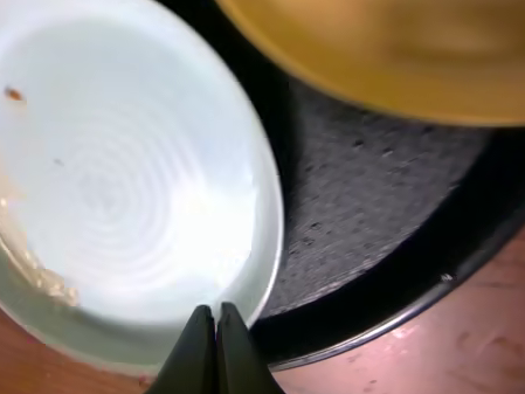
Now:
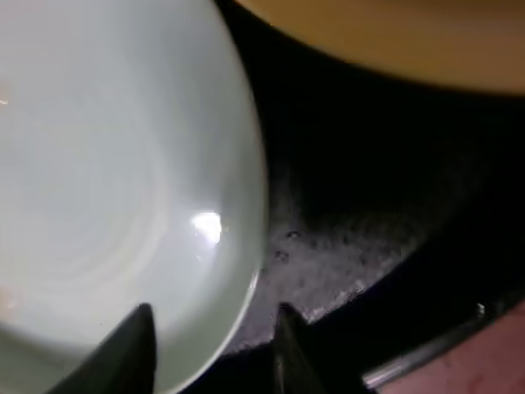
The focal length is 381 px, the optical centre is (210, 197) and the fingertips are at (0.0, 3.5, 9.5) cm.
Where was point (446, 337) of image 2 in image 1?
[428, 297]
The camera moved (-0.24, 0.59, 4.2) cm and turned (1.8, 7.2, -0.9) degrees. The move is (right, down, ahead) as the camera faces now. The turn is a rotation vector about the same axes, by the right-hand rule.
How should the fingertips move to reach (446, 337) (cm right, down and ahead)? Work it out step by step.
In image 1: (428, 297)
Lens distortion: small
Without the rotation = (428, 297) rotated by (-1.8, -7.2, 0.9) degrees = (368, 306)
Shift in x = 368 - 446 = -78 px
Pixels from centre = 368 - 210 = 158 px
Depth = (focal length · move right - pixels from centre · move ahead) / shift = (381 · (-0.24) - 158 · 4.2) / (-78) = (-91.44 - 663.6) / (-78) = -755.04 / (-78) = 9.7 cm
Right of the camera = (x - centre x) · depth / focal length = (446 - 210) · 9.7 / 381 = 6.0 cm
Down from the camera = (y - centre y) · depth / focal length = (337 - 197) · 9.7 / 381 = 3.6 cm
Offset = (right, down, depth) - fingertips = (6.0, 3.6, 9.7) - (0.0, 3.5, 9.5) = (6.0, 0.1, 0.2) cm
Between the fingers? no
